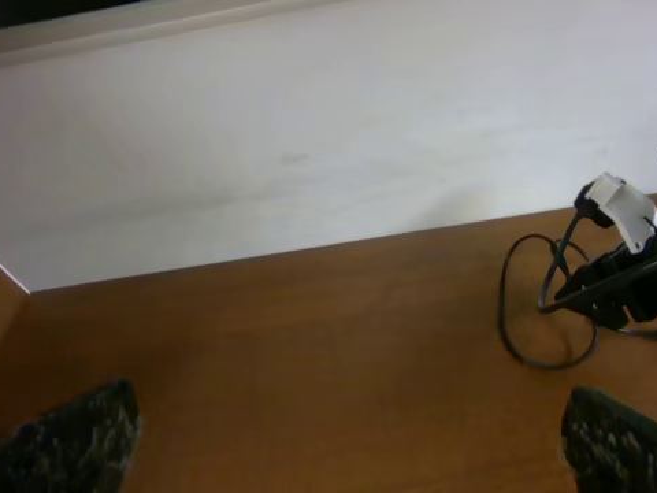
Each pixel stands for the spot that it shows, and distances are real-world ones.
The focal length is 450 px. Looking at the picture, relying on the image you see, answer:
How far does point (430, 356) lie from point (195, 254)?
1.381ft

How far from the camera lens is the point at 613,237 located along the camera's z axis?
635 millimetres

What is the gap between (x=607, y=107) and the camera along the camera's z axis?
581mm

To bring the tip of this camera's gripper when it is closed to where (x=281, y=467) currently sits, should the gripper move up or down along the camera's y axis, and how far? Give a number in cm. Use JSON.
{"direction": "down", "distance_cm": 21.2}

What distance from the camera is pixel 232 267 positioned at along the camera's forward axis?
0.752 meters

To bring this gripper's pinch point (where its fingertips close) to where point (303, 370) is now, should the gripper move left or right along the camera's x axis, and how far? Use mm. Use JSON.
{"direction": "left", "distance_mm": 38}

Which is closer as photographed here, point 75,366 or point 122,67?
point 122,67

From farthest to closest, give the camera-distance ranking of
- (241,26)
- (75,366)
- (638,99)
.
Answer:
(75,366) → (638,99) → (241,26)

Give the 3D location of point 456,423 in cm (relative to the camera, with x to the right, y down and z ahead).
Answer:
(14.4, 20.0, 48.9)

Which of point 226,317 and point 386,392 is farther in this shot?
point 226,317

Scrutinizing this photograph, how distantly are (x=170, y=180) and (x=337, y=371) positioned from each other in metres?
0.359

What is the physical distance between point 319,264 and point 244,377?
213mm

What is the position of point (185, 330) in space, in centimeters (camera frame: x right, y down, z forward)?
(-21.0, 12.5, 67.1)

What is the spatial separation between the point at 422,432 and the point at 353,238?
33.7 cm

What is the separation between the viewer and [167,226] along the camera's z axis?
2.331 ft

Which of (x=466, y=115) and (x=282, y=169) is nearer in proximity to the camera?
(x=466, y=115)

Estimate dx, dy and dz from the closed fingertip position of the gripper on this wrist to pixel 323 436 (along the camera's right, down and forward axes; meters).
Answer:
(-0.011, 0.184, 0.416)

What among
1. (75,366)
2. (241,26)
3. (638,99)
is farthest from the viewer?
(75,366)

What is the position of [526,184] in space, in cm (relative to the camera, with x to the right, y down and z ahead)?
(30.6, -9.6, 66.7)

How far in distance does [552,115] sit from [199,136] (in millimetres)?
482

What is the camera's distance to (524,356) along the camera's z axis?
527mm

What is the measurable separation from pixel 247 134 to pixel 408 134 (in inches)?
8.63

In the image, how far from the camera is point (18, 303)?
0.784 metres

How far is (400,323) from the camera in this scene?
0.604 meters

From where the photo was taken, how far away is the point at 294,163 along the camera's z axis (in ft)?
2.093

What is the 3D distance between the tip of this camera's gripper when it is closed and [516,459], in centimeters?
44.4

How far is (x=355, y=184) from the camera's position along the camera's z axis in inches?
26.14
